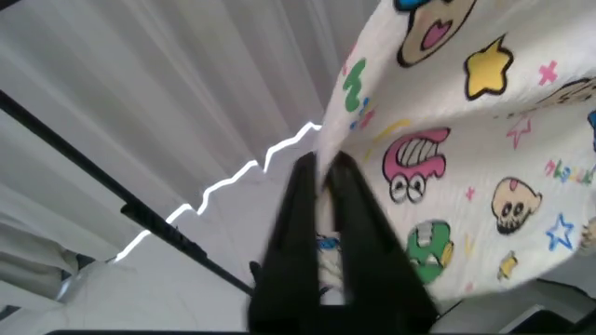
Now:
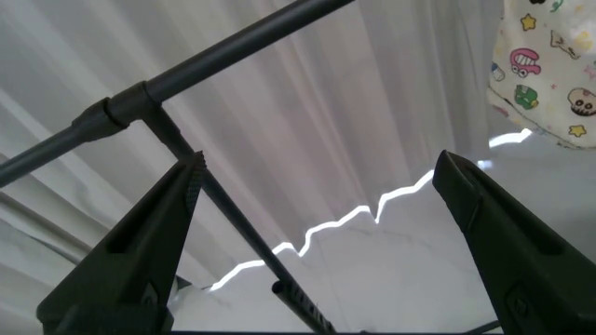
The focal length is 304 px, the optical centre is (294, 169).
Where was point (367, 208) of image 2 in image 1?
[255, 162]
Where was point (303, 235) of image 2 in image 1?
[200, 196]
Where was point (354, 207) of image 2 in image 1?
[245, 164]
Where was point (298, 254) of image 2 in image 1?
[197, 213]
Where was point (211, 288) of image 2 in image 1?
[116, 259]
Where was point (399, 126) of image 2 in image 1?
[270, 83]
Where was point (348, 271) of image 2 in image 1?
[242, 218]
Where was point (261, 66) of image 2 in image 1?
[119, 30]
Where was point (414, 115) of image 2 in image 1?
[282, 73]
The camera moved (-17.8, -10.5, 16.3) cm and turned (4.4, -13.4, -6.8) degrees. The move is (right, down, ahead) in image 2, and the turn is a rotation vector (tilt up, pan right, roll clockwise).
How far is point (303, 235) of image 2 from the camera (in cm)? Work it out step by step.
Match in image 1: (200, 196)
Lens distortion: small
Without the rotation = (200, 196) rotated by (-4.4, 13.4, 6.8) degrees = (270, 211)
Parallax in x = 270 - 303 = -33 px
Pixels from centre = 270 - 294 = -24 px
Depth = (focal length × move right - pixels from centre × move ahead) / parallax = (304 × (-17.8) - (-24) × 16.3) / (-33) = (-5411.2 - (-391.2)) / (-33) = -5020 / (-33) = 152.1 cm
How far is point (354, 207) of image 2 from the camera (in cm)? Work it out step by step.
Match in image 1: (245, 164)
Lens distortion: small
Without the rotation = (245, 164) rotated by (-4.4, 13.4, 6.8) degrees = (316, 186)
Parallax in x = 316 - 354 = -38 px
Pixels from centre = 316 - 294 = 22 px
Depth = (focal length × move right - pixels from centre × move ahead) / parallax = (304 × (-17.8) - 22 × 16.3) / (-38) = (-5411.2 - 358.6) / (-38) = -5769.8 / (-38) = 151.8 cm
